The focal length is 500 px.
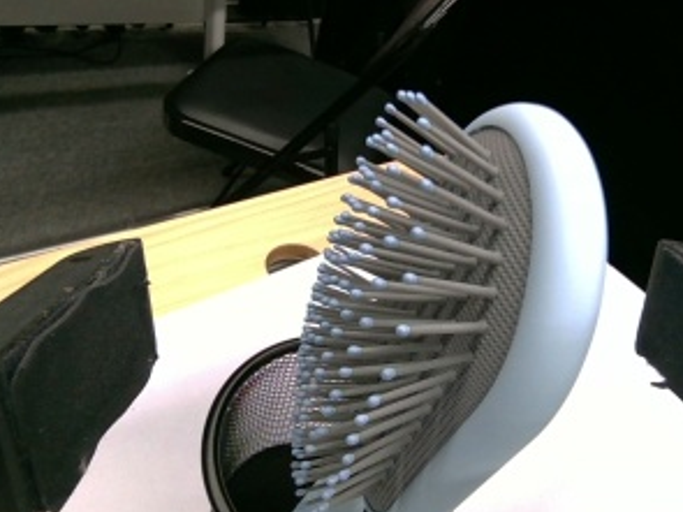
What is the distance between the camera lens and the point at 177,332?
0.308m

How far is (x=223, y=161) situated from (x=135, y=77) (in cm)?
51.8

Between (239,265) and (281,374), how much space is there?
0.192 m

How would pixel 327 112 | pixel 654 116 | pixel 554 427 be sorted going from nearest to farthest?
pixel 554 427 < pixel 327 112 < pixel 654 116

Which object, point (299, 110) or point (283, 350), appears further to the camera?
point (299, 110)

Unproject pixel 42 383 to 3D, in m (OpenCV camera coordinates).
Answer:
(-0.038, 0.016, 0.065)

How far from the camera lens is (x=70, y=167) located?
1.353 metres

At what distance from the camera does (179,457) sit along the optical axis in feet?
0.844

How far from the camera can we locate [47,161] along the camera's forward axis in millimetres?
1353

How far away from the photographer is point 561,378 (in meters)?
0.072

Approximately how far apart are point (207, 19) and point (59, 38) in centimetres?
64.3

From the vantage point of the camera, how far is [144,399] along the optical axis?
0.275m

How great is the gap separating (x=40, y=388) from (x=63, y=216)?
4.360 feet

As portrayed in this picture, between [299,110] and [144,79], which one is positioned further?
[144,79]

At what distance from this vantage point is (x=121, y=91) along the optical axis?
1.649 meters

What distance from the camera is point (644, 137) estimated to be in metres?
0.869

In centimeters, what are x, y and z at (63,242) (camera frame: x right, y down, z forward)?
(-63.7, -3.2, 117.6)

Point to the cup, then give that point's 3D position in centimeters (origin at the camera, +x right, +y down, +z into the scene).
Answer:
[244,432], at (-4.2, 7.5, 21.7)
